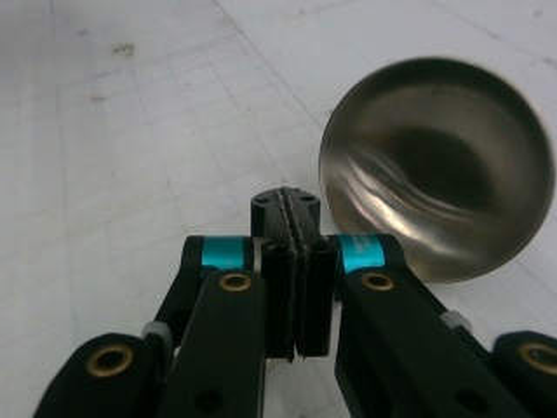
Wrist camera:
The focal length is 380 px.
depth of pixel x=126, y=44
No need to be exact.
10 in
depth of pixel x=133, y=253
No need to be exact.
6 in
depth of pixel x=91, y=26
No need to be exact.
11 in
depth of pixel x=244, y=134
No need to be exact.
7 in
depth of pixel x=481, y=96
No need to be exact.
5 in
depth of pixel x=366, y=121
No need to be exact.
5 in
